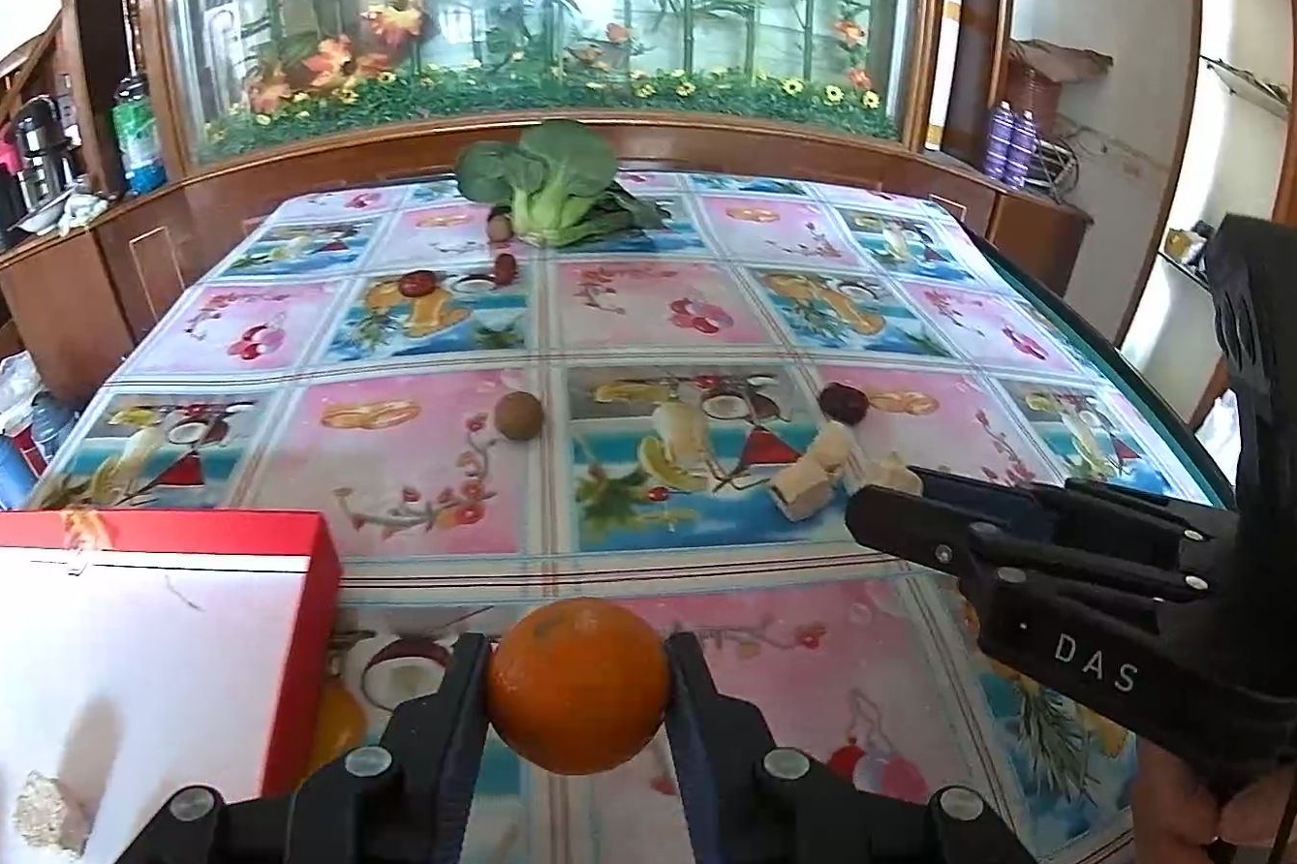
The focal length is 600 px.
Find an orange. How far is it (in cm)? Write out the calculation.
Pixel: (576, 678)
Endpoints: (487, 686), (668, 686)
Apparent size = 668 - 487 = 181 px
True size ≈ 3.2 cm
Distance from the camera = focal length × true size / apparent size = 600 × 3.2 / 181 = 10.6 cm
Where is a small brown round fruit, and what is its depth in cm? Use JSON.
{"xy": [517, 416], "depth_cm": 26.0}
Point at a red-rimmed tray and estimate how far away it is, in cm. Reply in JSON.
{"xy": [145, 665], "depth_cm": 16.8}
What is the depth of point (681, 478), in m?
0.25
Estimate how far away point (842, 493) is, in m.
0.25
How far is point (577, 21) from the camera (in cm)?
97.7
